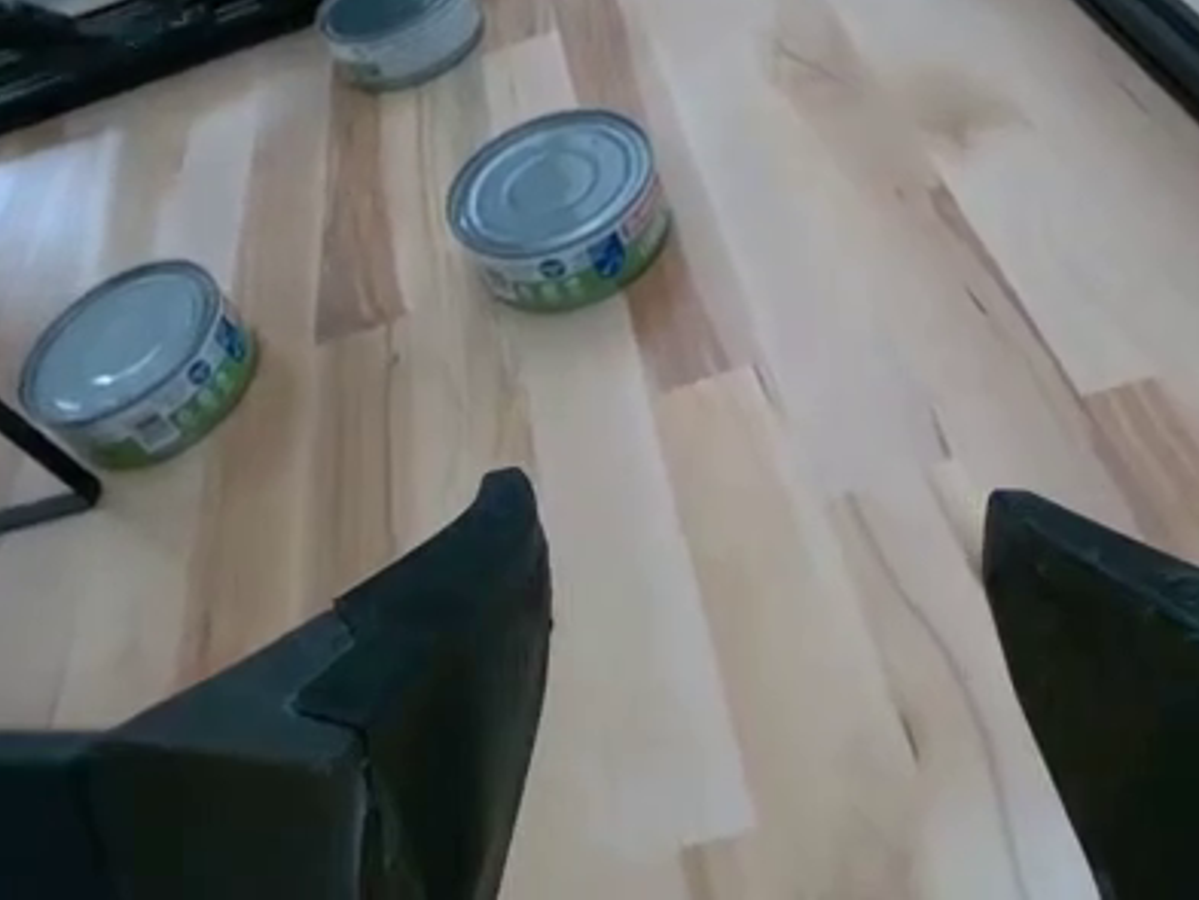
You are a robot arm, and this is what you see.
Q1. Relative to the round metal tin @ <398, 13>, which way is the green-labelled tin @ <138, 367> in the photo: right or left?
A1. left

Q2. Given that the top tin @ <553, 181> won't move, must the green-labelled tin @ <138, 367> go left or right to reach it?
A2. right

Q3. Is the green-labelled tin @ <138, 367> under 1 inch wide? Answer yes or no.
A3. no

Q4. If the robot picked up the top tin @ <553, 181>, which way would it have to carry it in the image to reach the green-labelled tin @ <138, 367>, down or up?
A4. down

